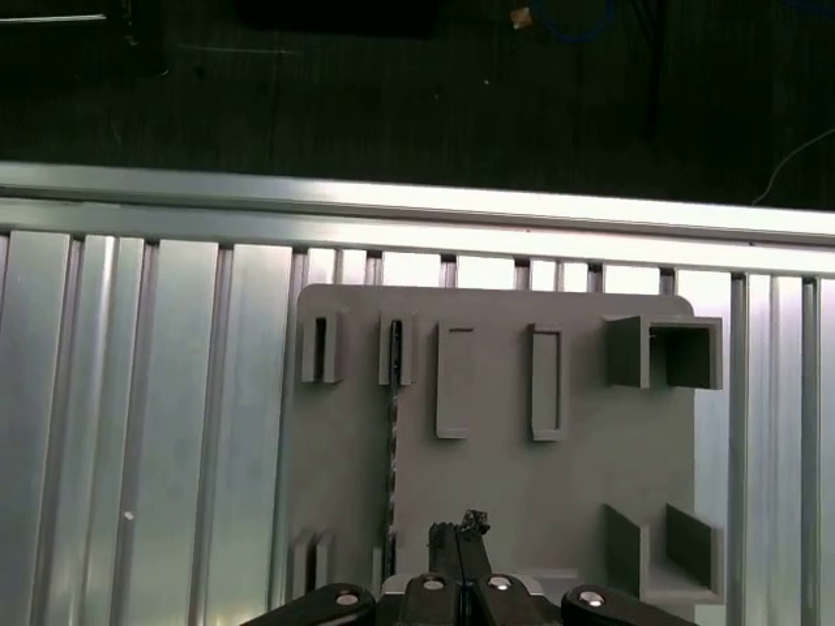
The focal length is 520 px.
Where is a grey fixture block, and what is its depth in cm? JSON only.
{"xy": [676, 364], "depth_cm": 26.0}
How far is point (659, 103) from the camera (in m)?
1.128
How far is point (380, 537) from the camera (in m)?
0.260
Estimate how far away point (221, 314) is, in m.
0.272
